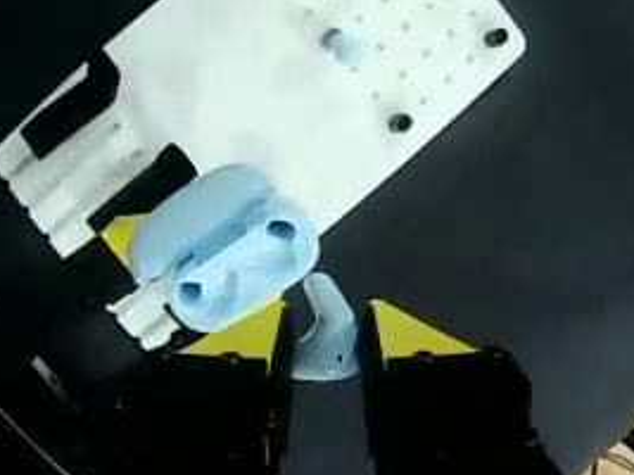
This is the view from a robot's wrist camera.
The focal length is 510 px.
Operator: depth from camera for the spot at pixel (271, 269)
Use meters.
Robot: approx. 0.149 m
Operator: depth from camera for the spot at pixel (606, 134)
Use meters.
Robot: approx. 0.303 m
Operator: depth from camera for the spot at pixel (528, 43)
Use meters.
Robot: approx. 0.282 m
Operator: depth from camera for the spot at pixel (478, 51)
Use meters.
Robot: approx. 0.274 m
Operator: depth from camera for the spot at pixel (385, 281)
Use meters.
Robot: approx. 0.302 m
Operator: depth from camera for the spot at pixel (219, 143)
Use meters.
Robot: approx. 0.266 m
Operator: depth of the spot at pixel (606, 288)
Use meters.
Robot: approx. 0.329 m
